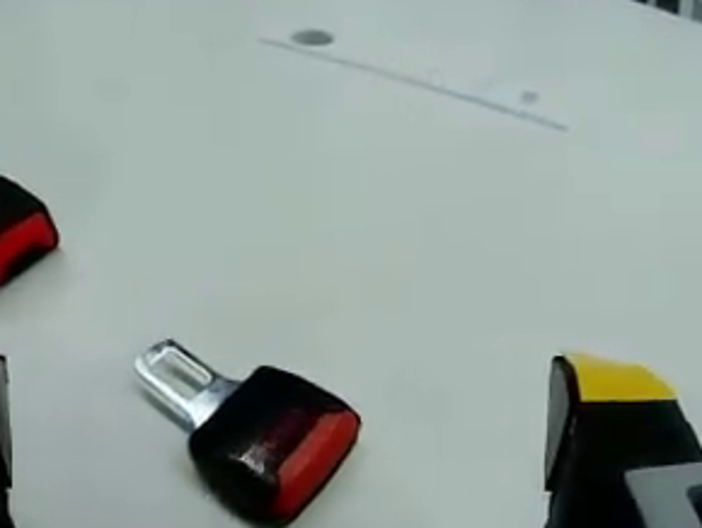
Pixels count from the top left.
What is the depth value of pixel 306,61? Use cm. 43.4 cm or so.
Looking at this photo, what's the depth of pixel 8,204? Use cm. Depth: 22.3 cm.
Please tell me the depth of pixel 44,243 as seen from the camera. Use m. The depth is 0.235 m.
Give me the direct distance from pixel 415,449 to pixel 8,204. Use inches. Close to 9.0 in.
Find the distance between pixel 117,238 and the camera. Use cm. The depth is 25.9 cm.
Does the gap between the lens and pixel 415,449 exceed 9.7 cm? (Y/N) Y
